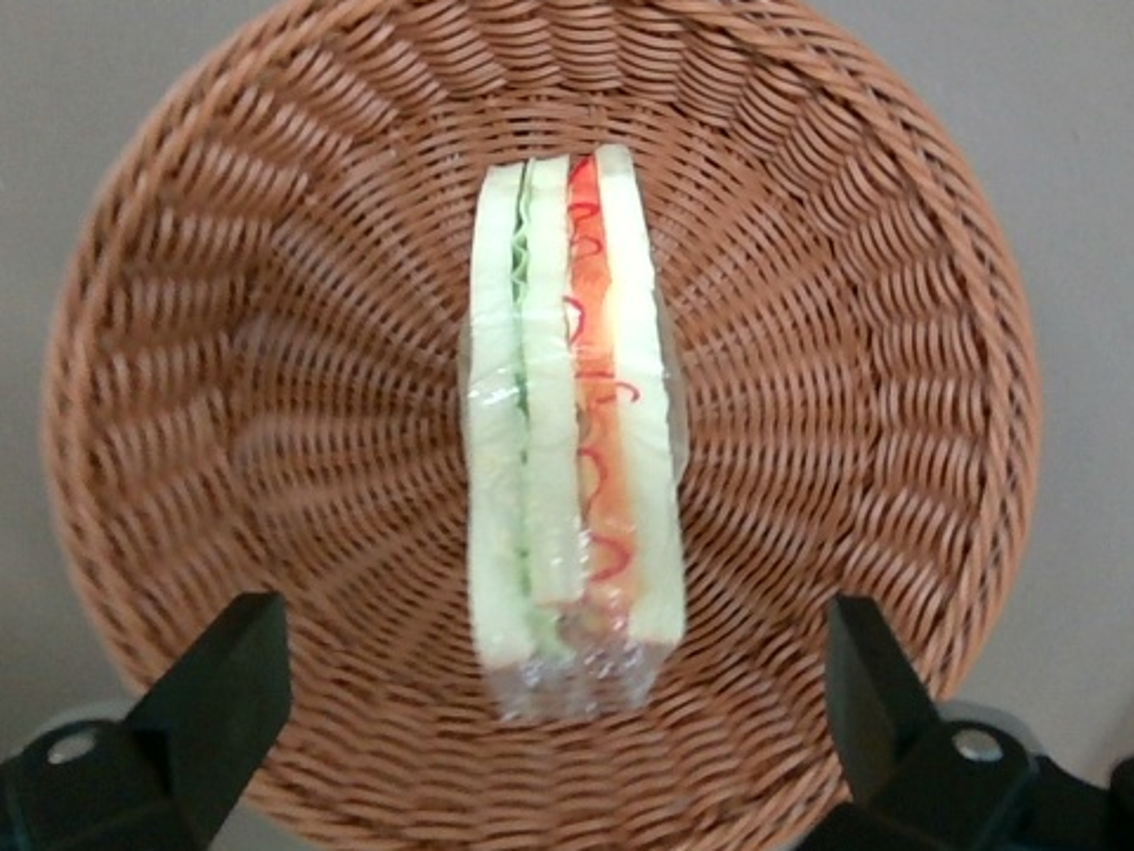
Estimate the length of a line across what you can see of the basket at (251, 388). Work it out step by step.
Real size ≈ 28.9 cm
Opposite edges: (46, 401), (1038, 401)
Apparent size = 1038 − 46 = 992 px
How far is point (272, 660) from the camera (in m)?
0.143
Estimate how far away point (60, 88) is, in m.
0.304
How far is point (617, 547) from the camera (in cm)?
20.2
